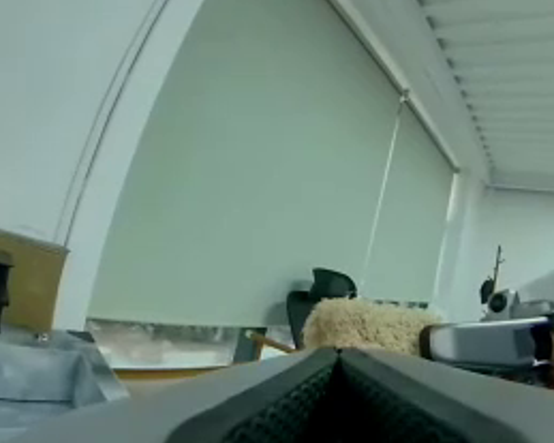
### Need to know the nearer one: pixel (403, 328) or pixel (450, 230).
Pixel (403, 328)

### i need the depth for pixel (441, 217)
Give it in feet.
~12.0ft

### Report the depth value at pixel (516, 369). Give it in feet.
~0.5ft

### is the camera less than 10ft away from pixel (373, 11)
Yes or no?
Yes

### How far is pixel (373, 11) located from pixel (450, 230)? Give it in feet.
~9.8ft

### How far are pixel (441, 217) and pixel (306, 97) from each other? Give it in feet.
~9.1ft

